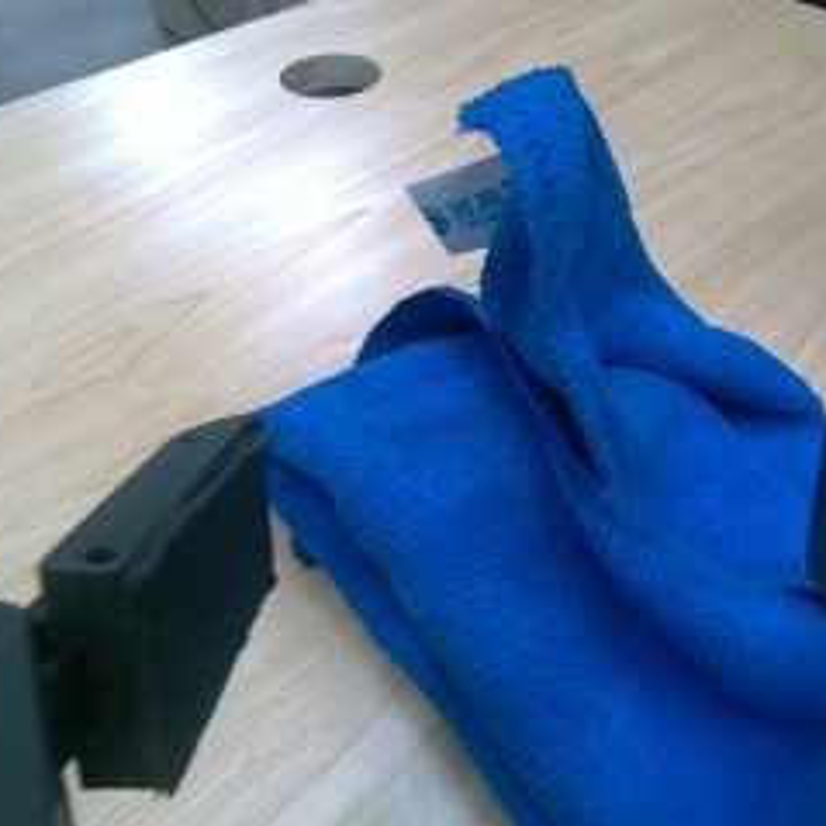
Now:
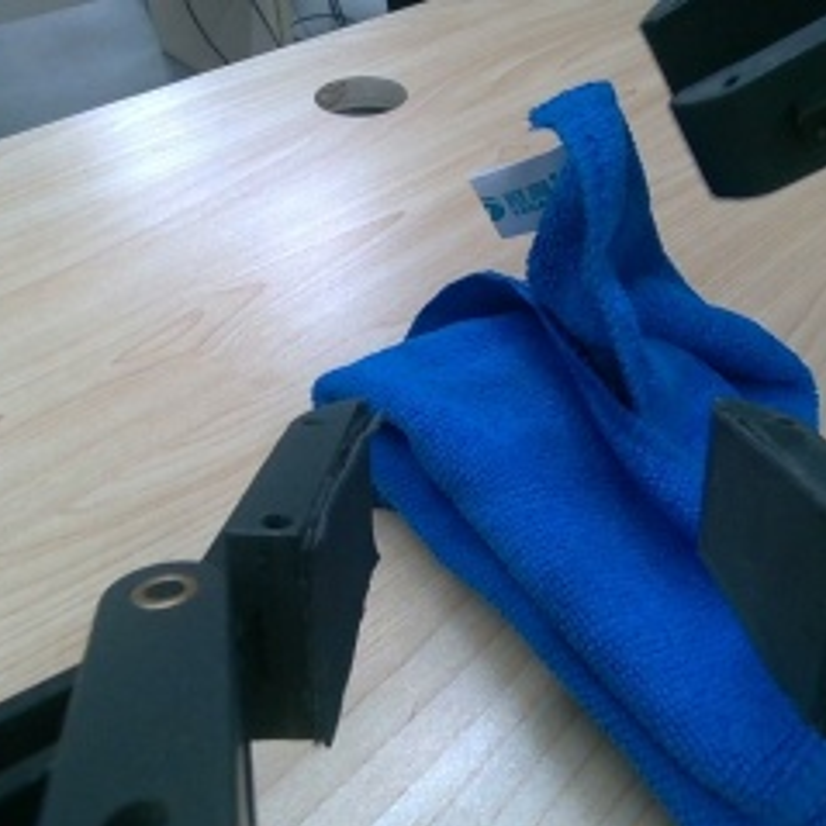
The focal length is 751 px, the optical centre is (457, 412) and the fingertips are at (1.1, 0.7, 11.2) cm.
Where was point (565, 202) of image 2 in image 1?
[516, 216]
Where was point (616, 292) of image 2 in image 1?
[575, 334]
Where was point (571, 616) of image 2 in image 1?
[516, 740]
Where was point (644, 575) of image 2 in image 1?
[611, 678]
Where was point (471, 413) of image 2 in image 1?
[411, 467]
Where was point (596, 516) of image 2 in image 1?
[554, 602]
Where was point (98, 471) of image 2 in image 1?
out of view
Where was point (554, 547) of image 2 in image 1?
[499, 648]
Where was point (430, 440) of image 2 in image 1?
[358, 505]
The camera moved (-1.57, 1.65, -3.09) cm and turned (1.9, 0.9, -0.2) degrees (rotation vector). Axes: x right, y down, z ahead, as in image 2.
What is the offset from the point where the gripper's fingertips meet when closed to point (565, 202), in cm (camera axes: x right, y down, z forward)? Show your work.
In image 1: (516, 216)
Lens distortion: small
With the camera's turn undone = (516, 216) rotated by (-1.9, -0.9, 0.2) degrees = (504, 243)
Shift in x = 504 − 565 = -61 px
Pixels from centre = 504 − 457 = 47 px
Depth = (focal length × move right − pixels from centre × move ahead) ÷ shift = (751 × (-1.57) − 47 × (-3.09)) ÷ (-61) = (-1179.07 − (-145.23)) ÷ (-61) = -1033.84 ÷ (-61) = 16.9 cm
Right of the camera = (x − centre x) × depth ÷ focal length = (565 − 457) × 16.9 ÷ 751 = 2.4 cm
Down from the camera = (y − centre y) × depth ÷ focal length = (202 − 412) × 16.9 ÷ 751 = -4.7 cm
From the fingertips = (right, down, depth) − fingertips = (2.4, -4.7, 16.9) − (1.1, 0.7, 11.2) = (1.3, -5.4, 5.7) cm
Between the fingers? no
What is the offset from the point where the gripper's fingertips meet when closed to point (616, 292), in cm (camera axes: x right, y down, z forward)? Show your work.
In image 1: (575, 334)
Lens distortion: small
With the camera's turn undone = (575, 334) rotated by (-1.9, -0.9, 0.2) degrees = (563, 360)
Shift in y = 360 − 292 = 68 px
Pixels from centre = 360 − 412 = -52 px
Depth = (focal length × move down − pixels from centre × move ahead) ÷ shift = (751 × 1.65 − (-52) × (-3.09)) ÷ 68 = (1239.15 − 160.68) ÷ 68 = 1078.47 ÷ 68 = 15.9 cm
Right of the camera = (x − centre x) × depth ÷ focal length = (616 − 457) × 15.9 ÷ 751 = 3.4 cm
Down from the camera = (y − centre y) × depth ÷ focal length = (292 − 412) × 15.9 ÷ 751 = -2.5 cm
From the fingertips = (right, down, depth) − fingertips = (3.4, -2.5, 15.9) − (1.1, 0.7, 11.2) = (2.3, -3.2, 4.7) cm
Between the fingers? no
